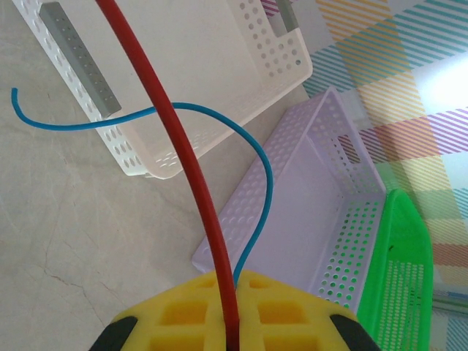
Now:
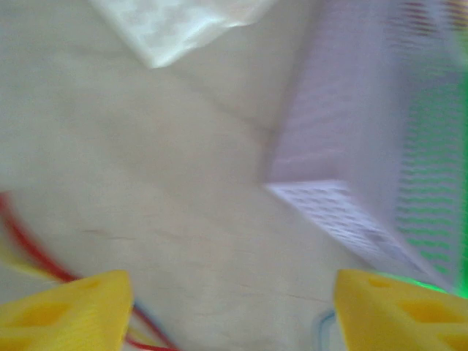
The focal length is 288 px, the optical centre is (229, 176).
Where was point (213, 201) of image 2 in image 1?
[147, 268]
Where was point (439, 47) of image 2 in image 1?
[366, 174]
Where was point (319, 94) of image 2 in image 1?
[243, 205]
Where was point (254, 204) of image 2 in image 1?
[180, 275]
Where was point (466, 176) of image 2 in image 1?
[368, 281]
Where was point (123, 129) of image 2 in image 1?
[95, 212]
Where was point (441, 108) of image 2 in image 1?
[364, 221]
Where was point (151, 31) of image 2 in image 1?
[126, 159]
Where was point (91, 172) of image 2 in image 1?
[66, 238]
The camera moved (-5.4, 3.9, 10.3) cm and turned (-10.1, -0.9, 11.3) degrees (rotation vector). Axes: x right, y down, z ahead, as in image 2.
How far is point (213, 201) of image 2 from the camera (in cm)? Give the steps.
In image 1: (147, 268)
Lens distortion: small
Without the rotation = (147, 268) rotated by (10.1, 0.9, -11.3) degrees = (169, 228)
Disparity in x = 169 − 213 = -44 px
Pixels from centre = 169 − 229 = -60 px
Depth = (focal length × move right − pixels from centre × move ahead) ÷ disparity = (288 × (-5.4) − (-60) × 10.3) ÷ (-44) = (-1555.2 − (-618)) ÷ (-44) = -937.2 ÷ (-44) = 21.3 cm
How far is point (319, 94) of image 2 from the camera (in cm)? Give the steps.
In image 1: (243, 205)
Lens distortion: small
Without the rotation = (243, 205) rotated by (10.1, 0.9, -11.3) degrees = (248, 151)
Disparity in x = 248 − 319 = -71 px
Pixels from centre = 248 − 229 = 19 px
Depth = (focal length × move right − pixels from centre × move ahead) ÷ disparity = (288 × (-5.4) − 19 × 10.3) ÷ (-71) = (-1555.2 − 195.7) ÷ (-71) = -1750.9 ÷ (-71) = 24.7 cm
